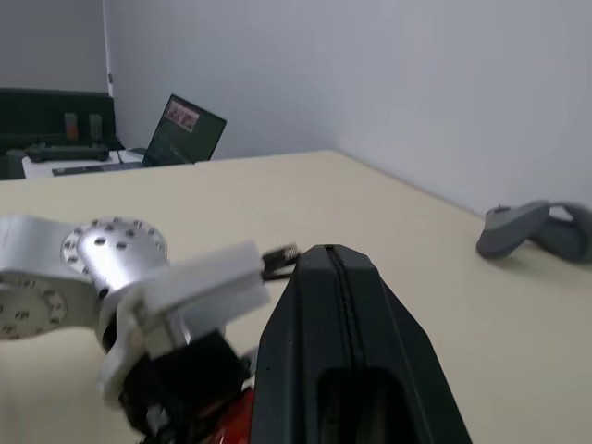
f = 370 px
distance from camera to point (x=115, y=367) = 0.155 m
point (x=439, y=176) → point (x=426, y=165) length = 0.036 m
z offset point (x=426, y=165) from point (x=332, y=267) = 0.679 m
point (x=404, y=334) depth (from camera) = 0.066 m
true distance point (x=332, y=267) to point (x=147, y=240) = 0.168 m
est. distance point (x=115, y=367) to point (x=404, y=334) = 0.138 m
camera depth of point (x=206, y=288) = 0.127 m
